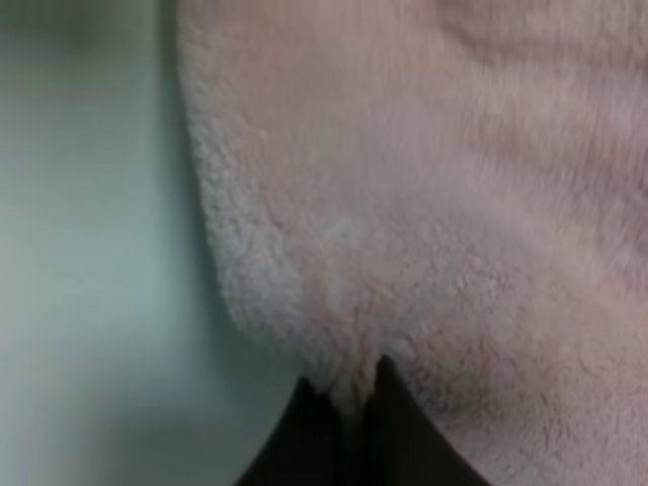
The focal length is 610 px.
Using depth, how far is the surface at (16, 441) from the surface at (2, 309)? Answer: 3.9 centimeters
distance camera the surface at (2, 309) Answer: 16.1 centimeters
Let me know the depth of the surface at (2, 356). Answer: 16.4 centimeters
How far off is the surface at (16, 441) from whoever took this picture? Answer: 17.1 centimeters
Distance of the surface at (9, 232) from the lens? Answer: 15.9 centimeters
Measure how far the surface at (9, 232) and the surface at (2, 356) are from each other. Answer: 3.3 centimeters
